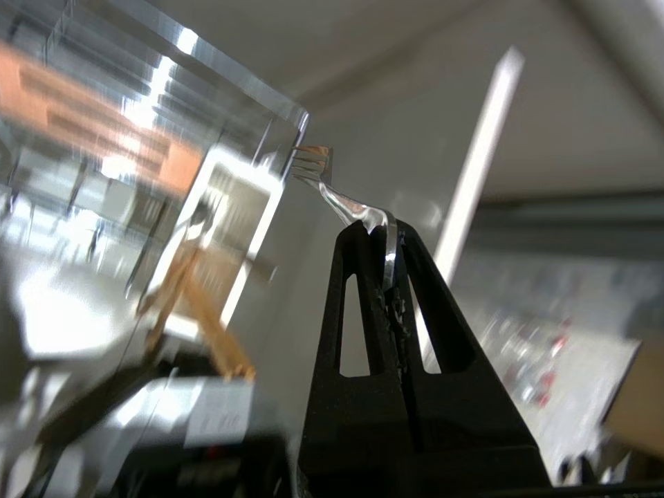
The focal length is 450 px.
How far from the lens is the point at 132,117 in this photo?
416mm

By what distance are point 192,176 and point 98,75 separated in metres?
0.113

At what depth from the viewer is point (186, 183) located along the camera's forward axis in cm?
43.9

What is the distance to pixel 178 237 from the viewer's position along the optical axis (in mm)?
429

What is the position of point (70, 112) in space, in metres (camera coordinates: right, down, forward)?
(-0.221, -0.116, 0.394)

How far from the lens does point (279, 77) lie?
57.2 centimetres

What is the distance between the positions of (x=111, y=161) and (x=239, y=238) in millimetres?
132

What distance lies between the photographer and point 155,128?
0.424 meters

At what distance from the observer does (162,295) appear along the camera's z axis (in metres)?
0.426

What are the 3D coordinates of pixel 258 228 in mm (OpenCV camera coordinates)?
(-74, -21, 460)

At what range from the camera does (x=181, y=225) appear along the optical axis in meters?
0.432

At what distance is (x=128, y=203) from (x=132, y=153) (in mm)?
47

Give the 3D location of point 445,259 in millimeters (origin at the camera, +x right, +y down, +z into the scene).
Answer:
(74, 6, 298)

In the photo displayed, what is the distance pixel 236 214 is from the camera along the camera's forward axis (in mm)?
457

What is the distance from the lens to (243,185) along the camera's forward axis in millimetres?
460

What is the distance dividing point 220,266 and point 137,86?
18.1 cm
